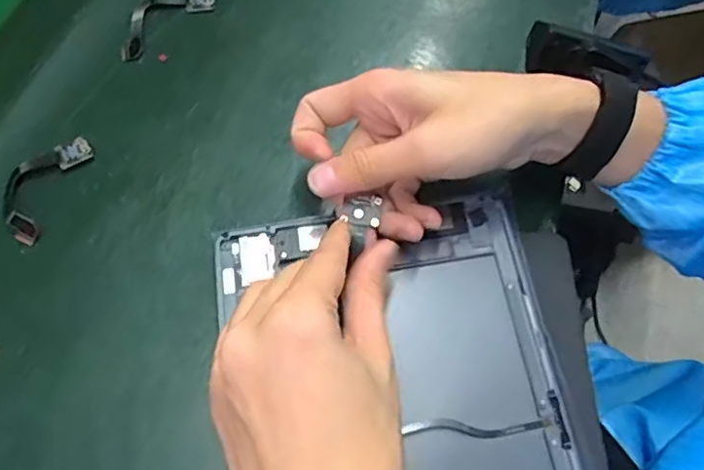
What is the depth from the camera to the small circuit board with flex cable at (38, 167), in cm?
35.2
